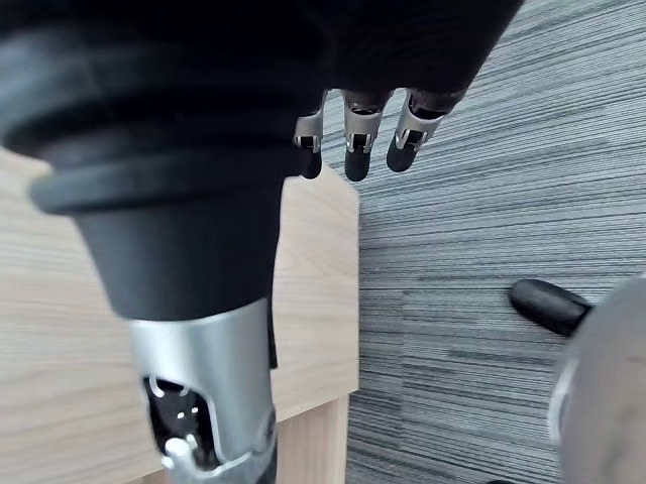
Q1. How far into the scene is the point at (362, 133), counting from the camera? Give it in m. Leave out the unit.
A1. 0.153

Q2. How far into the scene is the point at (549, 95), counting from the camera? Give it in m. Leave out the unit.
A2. 0.554

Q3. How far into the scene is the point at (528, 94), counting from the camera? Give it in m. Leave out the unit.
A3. 0.574

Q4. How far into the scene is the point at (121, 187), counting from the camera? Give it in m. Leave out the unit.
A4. 0.049

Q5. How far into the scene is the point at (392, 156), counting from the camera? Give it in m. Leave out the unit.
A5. 0.182

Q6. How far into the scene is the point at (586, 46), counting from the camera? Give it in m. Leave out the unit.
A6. 0.532

